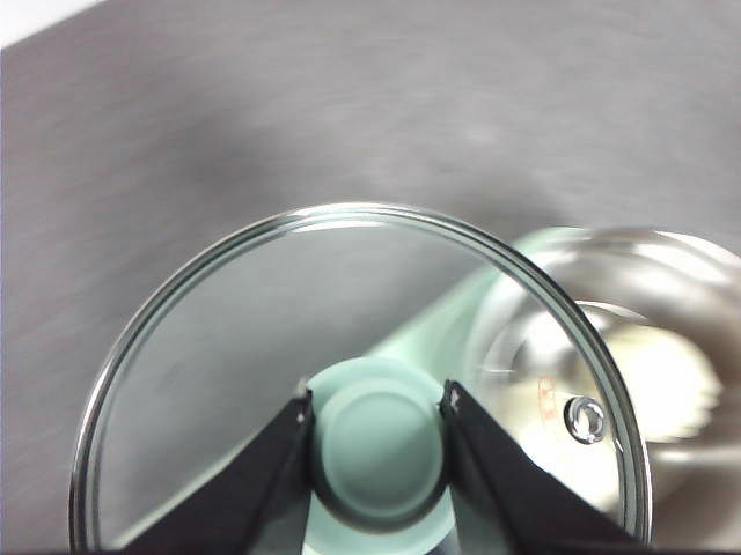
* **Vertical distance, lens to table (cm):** 36.4
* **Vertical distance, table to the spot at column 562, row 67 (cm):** 0.0
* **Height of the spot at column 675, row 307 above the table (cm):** 10.6
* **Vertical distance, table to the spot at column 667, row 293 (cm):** 10.8
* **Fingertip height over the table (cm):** 23.8
